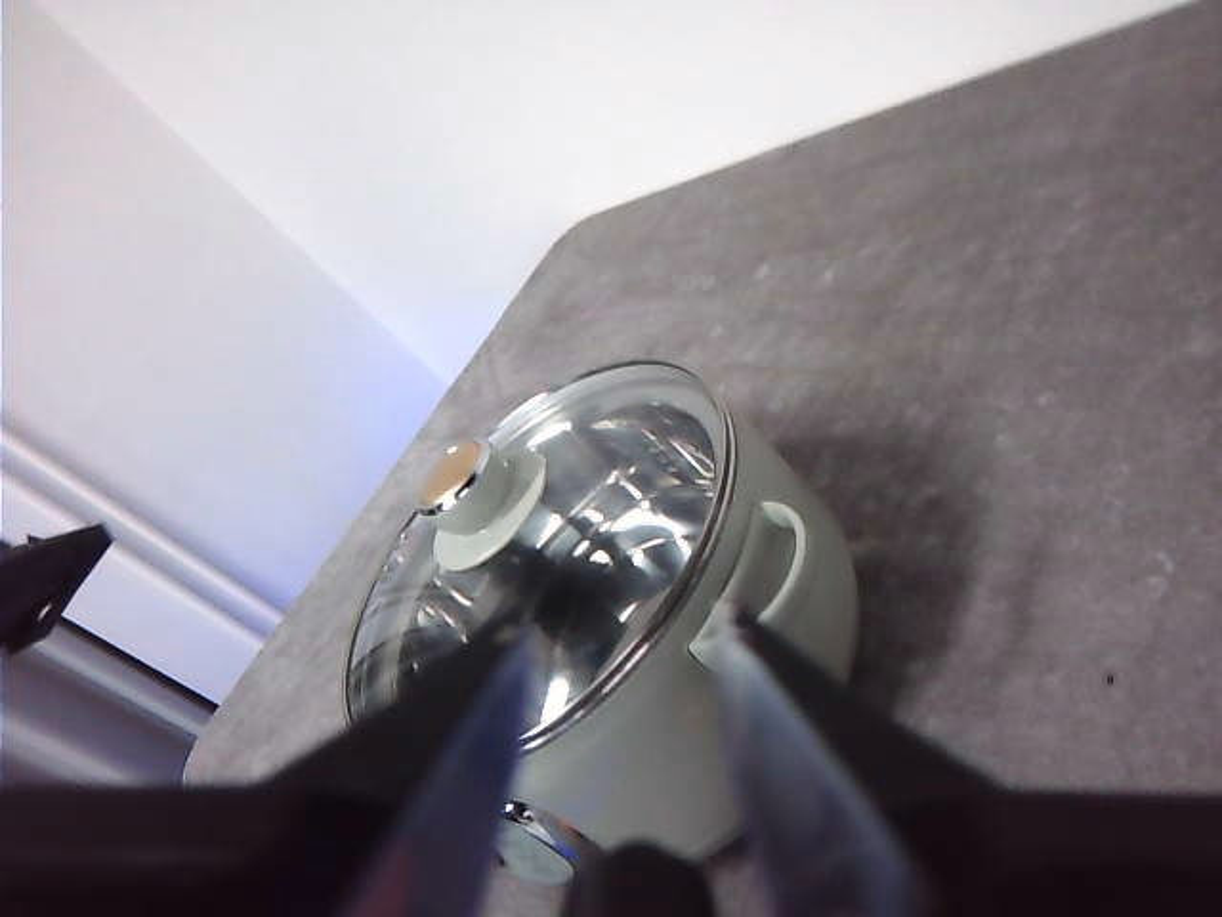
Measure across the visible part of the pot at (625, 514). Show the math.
Real size ≈ 17.5 cm
Opposite edges: (438, 465), (717, 728)
Size in the image = √((717 − 438)² + (728 − 465)²) = 383 px
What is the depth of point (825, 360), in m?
0.601
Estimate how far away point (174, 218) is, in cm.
139.1
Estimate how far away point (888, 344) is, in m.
0.568
